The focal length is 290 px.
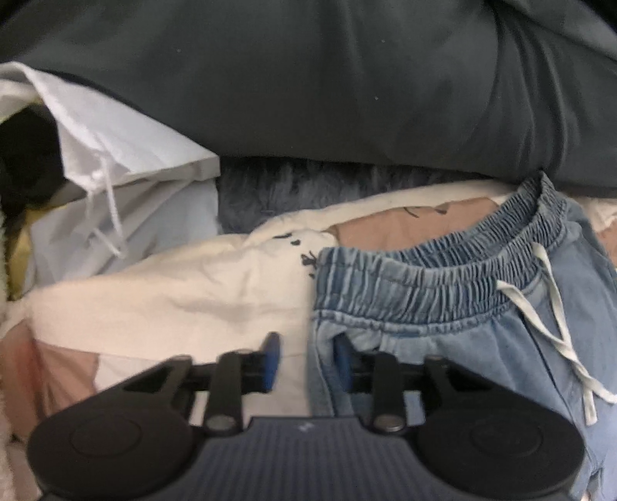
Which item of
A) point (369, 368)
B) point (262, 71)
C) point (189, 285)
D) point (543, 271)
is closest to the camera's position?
point (369, 368)

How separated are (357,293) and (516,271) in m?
0.151

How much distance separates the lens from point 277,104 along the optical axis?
144 millimetres

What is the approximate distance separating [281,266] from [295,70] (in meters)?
0.116

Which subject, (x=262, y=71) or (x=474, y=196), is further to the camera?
(x=474, y=196)

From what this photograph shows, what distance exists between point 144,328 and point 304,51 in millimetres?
176

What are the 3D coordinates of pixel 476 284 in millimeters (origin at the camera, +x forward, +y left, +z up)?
(180, -121, -12)

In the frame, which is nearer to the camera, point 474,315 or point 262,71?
point 262,71

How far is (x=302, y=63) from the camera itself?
0.121m

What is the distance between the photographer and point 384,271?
16.6 centimetres

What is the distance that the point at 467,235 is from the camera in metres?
0.215

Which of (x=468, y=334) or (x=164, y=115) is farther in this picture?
(x=468, y=334)

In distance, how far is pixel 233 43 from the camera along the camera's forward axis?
0.345 feet

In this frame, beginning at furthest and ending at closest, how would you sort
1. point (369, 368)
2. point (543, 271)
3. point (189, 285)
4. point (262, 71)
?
1. point (543, 271)
2. point (189, 285)
3. point (262, 71)
4. point (369, 368)

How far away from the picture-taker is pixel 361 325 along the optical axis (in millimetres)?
162

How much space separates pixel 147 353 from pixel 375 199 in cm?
19.9

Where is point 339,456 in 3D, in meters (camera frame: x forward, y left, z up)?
(0.048, -0.006, -0.038)

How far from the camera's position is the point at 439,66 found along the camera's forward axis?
0.129 m

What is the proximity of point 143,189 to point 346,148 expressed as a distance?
142mm

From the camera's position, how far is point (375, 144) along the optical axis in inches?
7.27

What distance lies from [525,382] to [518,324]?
0.160 ft

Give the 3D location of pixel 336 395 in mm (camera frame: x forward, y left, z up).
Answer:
(136, -14, -66)

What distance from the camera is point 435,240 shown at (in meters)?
0.208
